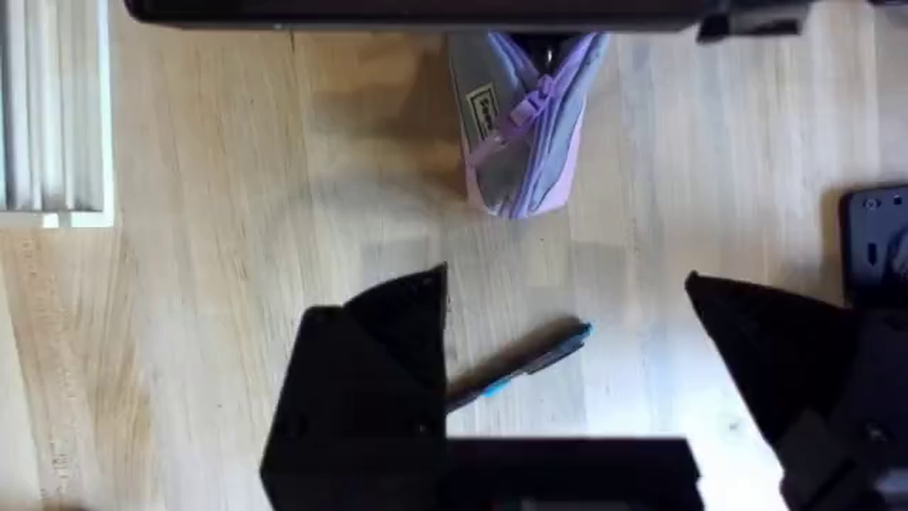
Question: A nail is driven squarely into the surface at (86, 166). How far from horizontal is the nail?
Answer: 79 deg

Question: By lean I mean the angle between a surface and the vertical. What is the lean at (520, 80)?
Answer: 44 deg

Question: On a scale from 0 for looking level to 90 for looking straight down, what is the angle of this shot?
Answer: 86 deg

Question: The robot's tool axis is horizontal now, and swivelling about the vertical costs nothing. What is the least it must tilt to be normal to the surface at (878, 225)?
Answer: 86 deg

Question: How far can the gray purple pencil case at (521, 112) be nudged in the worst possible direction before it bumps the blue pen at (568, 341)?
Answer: 88 millimeters

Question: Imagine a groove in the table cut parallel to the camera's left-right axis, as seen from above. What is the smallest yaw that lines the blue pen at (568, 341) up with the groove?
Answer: 27 deg

